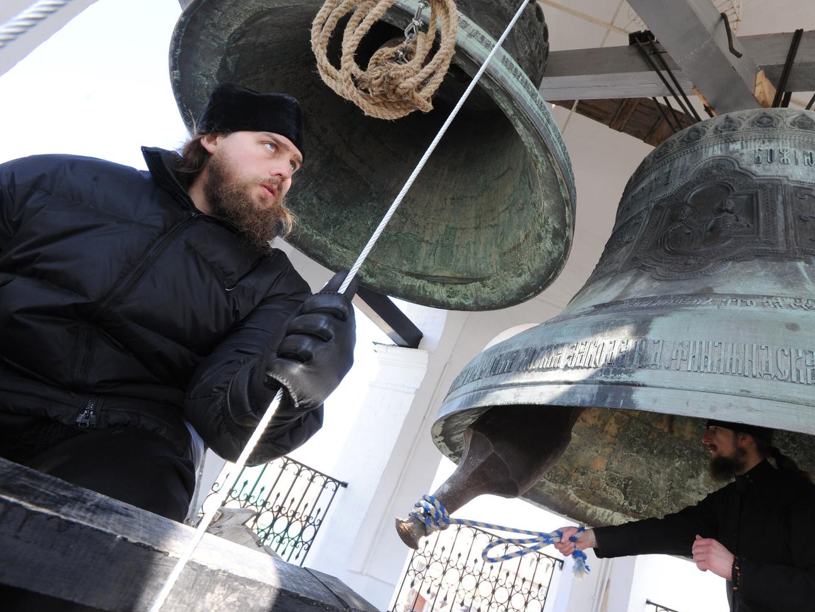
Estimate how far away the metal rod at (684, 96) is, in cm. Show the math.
Edges: (649, 39), (701, 119)
Actual span ≈ 31.7 cm
Apparent span = √((701 − 649)² + (119 − 39)²) = 95 px
Focal length ≈ 580 px
Distance from the camera = focal length × actual span / apparent span = 580 × 31.7 / 95 = 193.5 cm
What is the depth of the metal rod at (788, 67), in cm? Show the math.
Edges: (799, 28), (779, 107)
Actual span ≈ 25.1 cm
Apparent span = √((799 − 779)² + (107 − 28)²) = 81 px
Distance from the camera = focal length × actual span / apparent span = 580 × 25.1 / 81 = 179.7 cm
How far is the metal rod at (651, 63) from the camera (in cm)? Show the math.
Edges: (639, 31), (681, 129)
Actual span ≈ 37.4 cm
Apparent span = √((681 − 639)² + (129 − 31)²) = 107 px
Distance from the camera = focal length × actual span / apparent span = 580 × 37.4 / 107 = 202.7 cm
